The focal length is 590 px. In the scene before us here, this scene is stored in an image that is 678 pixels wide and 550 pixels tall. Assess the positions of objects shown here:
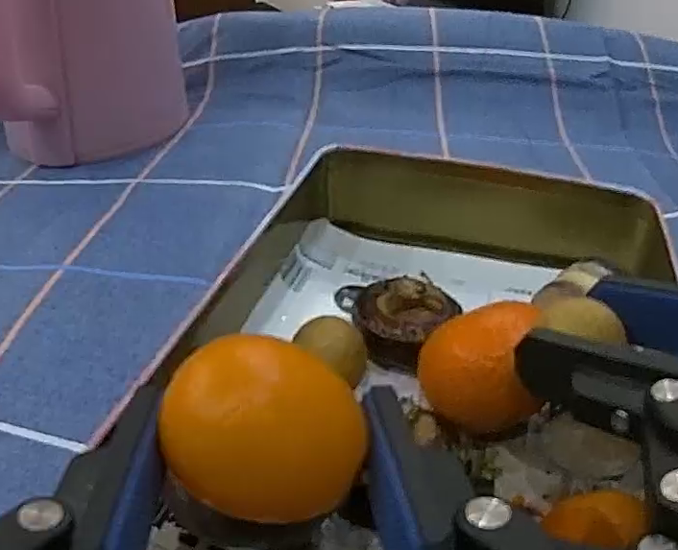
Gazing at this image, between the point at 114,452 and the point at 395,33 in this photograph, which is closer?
the point at 114,452

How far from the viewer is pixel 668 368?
0.349 ft

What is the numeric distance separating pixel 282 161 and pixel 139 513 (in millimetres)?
278

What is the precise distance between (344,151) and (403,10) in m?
0.250

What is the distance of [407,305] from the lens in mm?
202

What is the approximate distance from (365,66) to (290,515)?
0.381m

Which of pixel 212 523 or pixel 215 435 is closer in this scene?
pixel 215 435

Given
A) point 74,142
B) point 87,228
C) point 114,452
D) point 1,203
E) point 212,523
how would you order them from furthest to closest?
point 74,142
point 1,203
point 87,228
point 212,523
point 114,452

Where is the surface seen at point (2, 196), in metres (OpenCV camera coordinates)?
(-0.202, -0.047, 0.311)

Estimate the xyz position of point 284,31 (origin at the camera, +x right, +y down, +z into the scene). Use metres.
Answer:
(-0.040, -0.194, 0.438)

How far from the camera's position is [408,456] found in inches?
3.74

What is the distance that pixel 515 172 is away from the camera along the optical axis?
0.235 m

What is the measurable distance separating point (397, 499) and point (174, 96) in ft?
1.183

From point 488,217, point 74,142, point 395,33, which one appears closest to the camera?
point 488,217

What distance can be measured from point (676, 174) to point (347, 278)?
0.835ft

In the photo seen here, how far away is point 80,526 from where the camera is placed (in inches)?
2.83

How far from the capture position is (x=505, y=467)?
17.3cm

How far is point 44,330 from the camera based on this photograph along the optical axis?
0.212 metres

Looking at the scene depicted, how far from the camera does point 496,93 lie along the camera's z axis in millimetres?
406

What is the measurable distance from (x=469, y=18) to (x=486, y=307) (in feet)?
1.099

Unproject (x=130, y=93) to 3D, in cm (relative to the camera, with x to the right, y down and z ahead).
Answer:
(-13.3, -11.8, 34.9)

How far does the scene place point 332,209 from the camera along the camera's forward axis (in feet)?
0.891

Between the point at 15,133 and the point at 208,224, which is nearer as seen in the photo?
the point at 208,224
